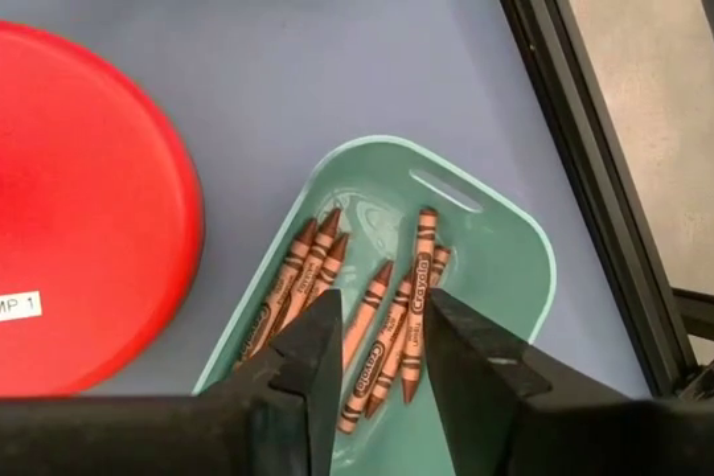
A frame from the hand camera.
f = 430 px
Input: How much left-right adjustment before the fingers are lined up with the teal tray at (504, 266)?
Output: 5.7cm right to line up with the teal tray at (504, 266).
Input: How much does the wrist need to advance for the fingertips to be even with the teal tray at (504, 266)?
Output: 7.1cm in the pointing direction.
